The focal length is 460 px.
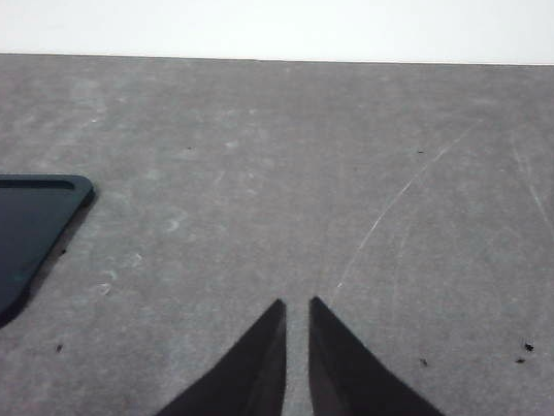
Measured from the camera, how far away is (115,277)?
0.303 m

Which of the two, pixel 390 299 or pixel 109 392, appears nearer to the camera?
pixel 109 392

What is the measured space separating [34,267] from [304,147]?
257mm

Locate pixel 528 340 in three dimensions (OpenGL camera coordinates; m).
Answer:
(0.143, -0.075, -0.261)

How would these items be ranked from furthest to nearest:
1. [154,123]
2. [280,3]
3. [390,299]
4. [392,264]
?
[280,3] → [154,123] → [392,264] → [390,299]

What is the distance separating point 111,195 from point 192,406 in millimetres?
331

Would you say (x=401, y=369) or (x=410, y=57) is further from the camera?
(x=410, y=57)

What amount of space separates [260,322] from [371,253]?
0.228 m

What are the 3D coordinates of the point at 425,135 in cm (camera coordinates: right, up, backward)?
(15.5, 7.6, -48.0)

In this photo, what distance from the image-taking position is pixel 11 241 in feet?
1.073

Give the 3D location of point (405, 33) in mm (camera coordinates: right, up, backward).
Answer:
(184, 249, -657)

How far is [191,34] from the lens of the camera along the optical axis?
0.672 m

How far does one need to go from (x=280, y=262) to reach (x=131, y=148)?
0.216m

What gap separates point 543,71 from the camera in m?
0.662

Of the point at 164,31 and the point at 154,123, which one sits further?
the point at 164,31

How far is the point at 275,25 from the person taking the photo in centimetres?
66.0

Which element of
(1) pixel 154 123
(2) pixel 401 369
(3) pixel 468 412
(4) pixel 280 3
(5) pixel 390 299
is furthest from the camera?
(4) pixel 280 3

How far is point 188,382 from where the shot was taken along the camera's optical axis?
24.0 cm

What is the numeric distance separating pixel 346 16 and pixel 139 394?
574 millimetres

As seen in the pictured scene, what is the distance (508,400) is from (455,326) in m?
0.048

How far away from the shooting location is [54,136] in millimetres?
466

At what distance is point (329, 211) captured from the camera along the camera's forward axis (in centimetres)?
36.6

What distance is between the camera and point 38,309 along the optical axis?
11.07 inches
